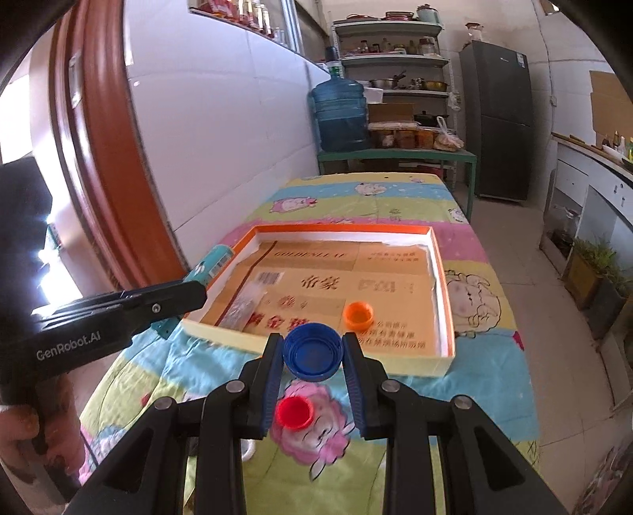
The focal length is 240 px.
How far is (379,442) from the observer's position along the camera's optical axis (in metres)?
0.15

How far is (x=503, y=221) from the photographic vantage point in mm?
1379

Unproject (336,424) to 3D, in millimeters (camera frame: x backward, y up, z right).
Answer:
(-170, -119, 19)

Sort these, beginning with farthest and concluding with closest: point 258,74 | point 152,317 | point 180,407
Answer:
point 258,74 > point 152,317 > point 180,407

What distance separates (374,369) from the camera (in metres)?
0.09

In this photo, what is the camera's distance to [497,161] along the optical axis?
145.9 centimetres

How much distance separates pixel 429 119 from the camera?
1.67 metres

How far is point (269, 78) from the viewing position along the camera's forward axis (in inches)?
23.74

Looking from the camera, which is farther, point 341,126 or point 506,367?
point 341,126

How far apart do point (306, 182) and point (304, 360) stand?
27.87 inches

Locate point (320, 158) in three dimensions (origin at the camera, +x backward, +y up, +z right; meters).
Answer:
(-1.121, 0.598, 0.034)

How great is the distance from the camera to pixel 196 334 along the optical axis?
26.1 centimetres

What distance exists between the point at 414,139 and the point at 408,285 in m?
1.07

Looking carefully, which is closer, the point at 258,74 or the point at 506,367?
the point at 506,367

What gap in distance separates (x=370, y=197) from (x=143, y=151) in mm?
484

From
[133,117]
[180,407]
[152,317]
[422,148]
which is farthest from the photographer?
[422,148]

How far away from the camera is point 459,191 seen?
186.5 cm

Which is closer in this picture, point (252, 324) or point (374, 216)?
point (252, 324)

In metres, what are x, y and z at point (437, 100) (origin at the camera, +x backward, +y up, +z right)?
(-1.611, 1.666, 1.166)

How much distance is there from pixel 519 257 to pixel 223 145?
1.53 m

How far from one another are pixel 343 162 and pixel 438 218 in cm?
141.9

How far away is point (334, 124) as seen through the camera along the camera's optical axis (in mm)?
1053

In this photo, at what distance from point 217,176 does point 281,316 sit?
36.5cm
